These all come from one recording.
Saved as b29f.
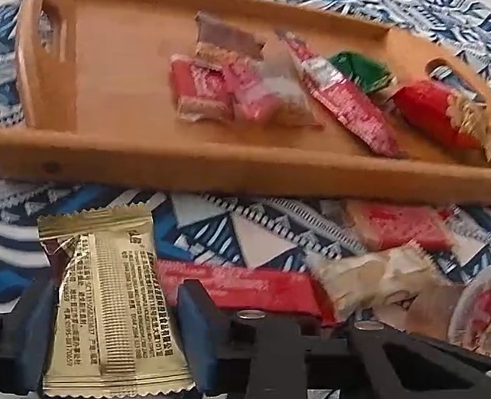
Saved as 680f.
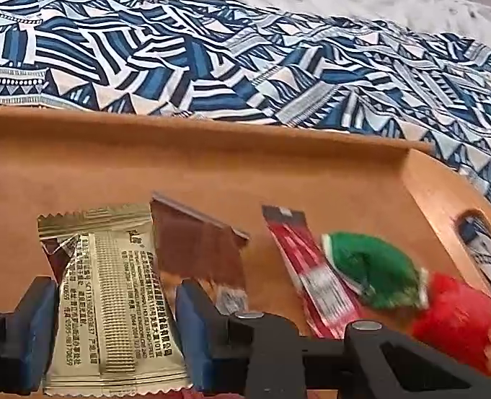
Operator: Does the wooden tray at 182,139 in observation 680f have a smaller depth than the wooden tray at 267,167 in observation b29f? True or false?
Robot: false
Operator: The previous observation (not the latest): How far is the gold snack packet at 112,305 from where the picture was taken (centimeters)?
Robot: 14.6
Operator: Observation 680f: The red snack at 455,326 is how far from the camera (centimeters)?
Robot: 26.0
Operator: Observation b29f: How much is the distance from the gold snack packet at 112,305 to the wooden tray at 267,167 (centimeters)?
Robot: 13.4
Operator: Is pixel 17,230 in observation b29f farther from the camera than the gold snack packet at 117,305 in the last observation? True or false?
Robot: true
